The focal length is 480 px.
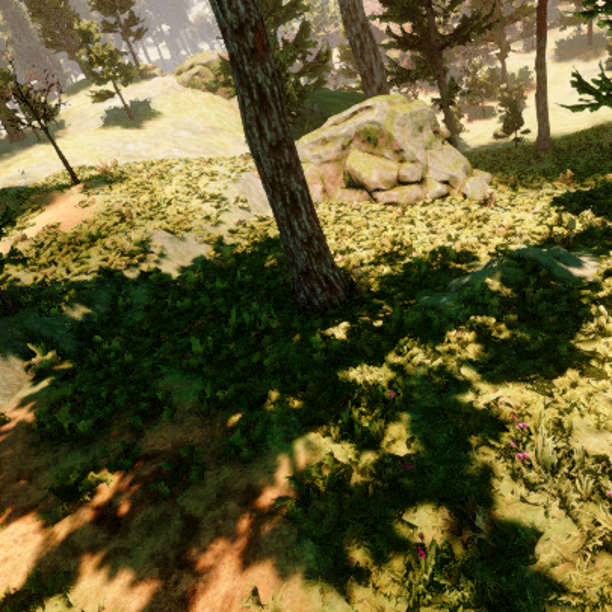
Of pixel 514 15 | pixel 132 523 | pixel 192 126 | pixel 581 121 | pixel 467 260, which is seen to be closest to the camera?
pixel 132 523

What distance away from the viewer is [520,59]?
6296 cm

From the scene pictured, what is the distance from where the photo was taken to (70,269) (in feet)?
39.8

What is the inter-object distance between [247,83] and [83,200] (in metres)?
12.3

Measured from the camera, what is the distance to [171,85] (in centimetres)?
4897

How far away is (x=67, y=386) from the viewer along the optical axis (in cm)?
906

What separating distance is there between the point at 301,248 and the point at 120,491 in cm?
457

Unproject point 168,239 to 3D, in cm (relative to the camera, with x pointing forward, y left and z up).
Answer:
(1347, 380, 192)

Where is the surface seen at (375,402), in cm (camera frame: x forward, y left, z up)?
(636, -91, -120)

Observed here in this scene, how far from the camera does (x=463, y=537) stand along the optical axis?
4575 mm

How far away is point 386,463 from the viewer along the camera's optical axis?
5.27 m

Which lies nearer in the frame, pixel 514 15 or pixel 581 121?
pixel 581 121

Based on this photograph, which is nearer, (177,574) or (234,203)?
(177,574)

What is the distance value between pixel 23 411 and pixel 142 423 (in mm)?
2587

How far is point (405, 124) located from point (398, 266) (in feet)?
28.5

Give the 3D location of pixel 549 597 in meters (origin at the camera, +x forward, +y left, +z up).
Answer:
(3.88, -1.87, -2.20)

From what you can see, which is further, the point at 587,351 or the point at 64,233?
the point at 64,233

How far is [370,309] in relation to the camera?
9.13 m

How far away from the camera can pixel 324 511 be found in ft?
17.0

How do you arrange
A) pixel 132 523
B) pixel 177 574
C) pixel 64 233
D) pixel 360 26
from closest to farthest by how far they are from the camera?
1. pixel 177 574
2. pixel 132 523
3. pixel 64 233
4. pixel 360 26

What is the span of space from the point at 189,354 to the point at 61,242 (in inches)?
278

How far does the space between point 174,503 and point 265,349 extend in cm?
292

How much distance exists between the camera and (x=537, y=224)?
511 inches
